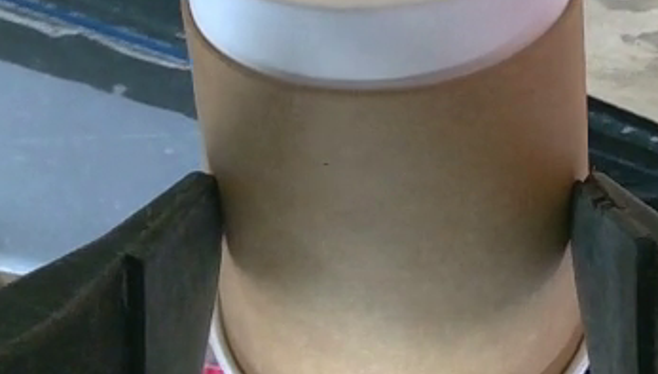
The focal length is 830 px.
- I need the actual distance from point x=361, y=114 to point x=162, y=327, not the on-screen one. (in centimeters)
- About 3.9 cm apart.
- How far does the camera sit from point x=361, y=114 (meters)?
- Its depth is about 0.116 m.
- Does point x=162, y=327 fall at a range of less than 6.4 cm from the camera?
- No.
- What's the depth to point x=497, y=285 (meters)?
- Somewhere near 0.136 m.
